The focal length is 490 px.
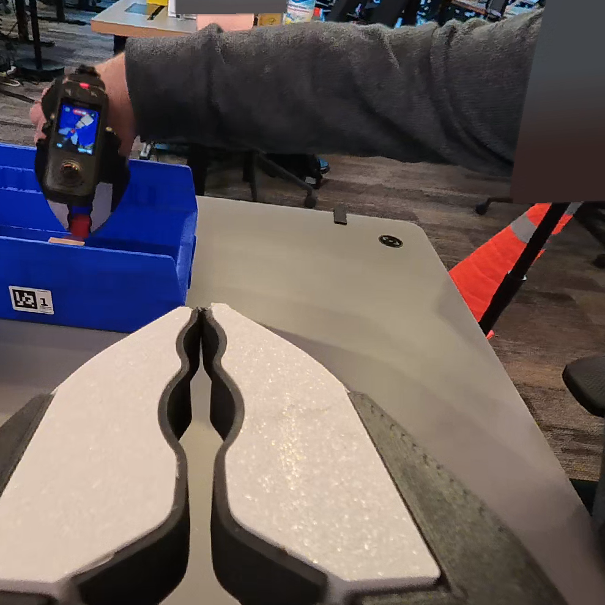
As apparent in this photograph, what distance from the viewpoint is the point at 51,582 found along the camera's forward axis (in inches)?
2.12

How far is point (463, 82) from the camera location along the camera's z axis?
19.47 inches

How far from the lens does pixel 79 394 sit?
0.280 ft

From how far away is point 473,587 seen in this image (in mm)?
65

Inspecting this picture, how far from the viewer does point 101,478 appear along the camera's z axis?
2.72 inches

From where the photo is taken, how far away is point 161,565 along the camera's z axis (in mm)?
64

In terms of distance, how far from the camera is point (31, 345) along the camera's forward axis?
1.414 feet

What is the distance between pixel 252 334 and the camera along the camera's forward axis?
112 millimetres
